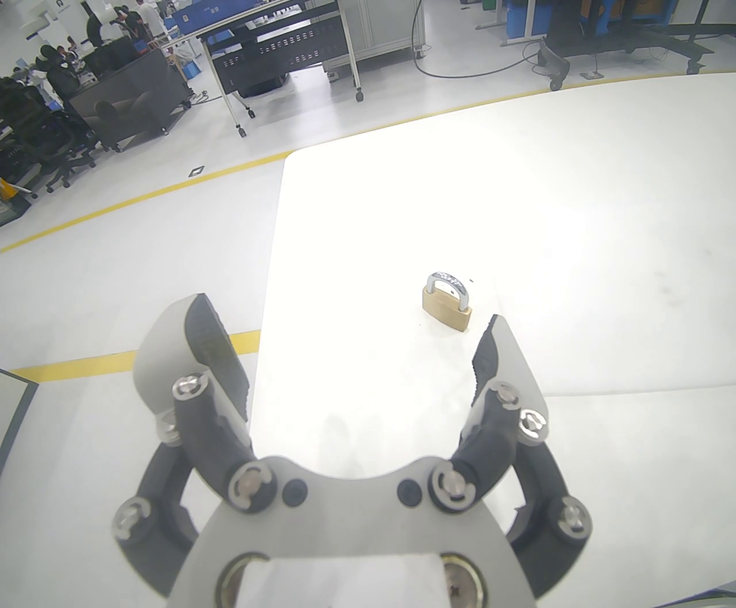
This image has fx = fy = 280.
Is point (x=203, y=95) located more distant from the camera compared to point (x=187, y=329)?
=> yes
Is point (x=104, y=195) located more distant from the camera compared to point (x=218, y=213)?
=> yes
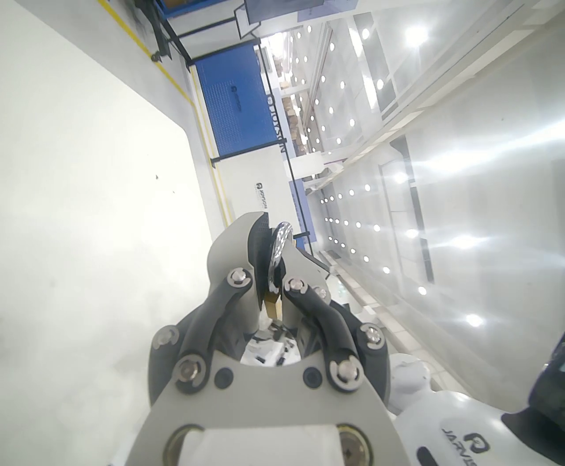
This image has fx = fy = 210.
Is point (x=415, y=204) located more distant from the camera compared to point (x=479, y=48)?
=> yes
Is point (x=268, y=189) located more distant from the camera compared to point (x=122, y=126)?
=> yes
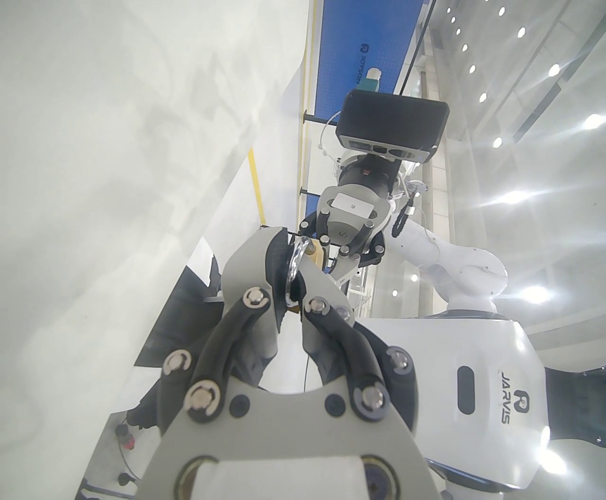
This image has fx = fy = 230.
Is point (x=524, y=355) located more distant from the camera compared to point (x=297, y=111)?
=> no
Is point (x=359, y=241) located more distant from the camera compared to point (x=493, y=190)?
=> no
